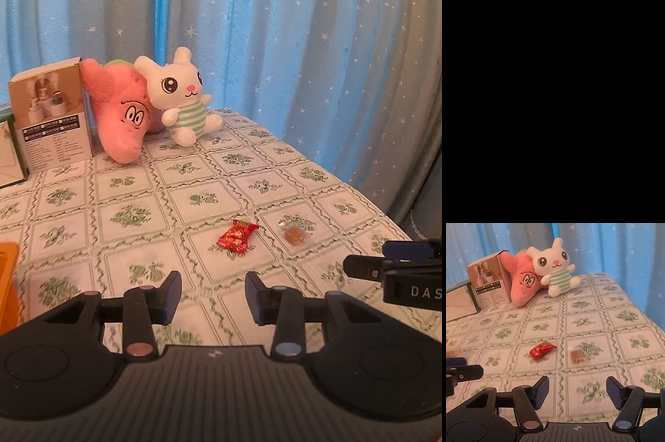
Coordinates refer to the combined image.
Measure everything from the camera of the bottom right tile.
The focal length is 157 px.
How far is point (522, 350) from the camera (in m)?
0.310
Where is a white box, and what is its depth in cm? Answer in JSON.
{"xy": [452, 306], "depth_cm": 45.9}
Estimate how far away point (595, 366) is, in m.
0.258
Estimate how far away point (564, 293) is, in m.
0.492
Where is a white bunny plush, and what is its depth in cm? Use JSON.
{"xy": [557, 268], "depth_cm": 43.2}
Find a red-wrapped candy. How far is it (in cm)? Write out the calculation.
Location: (542, 350)
Endpoints: (531, 357), (550, 343)
Span in the image = √((550 - 531)² + (357 - 343)²) = 24 px
Real span ≈ 4.6 cm
Distance from the camera = focal length · real span / span in the image = 157 · 4.6 / 24 = 30.1 cm
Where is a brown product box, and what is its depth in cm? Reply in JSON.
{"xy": [489, 283], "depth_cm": 45.2}
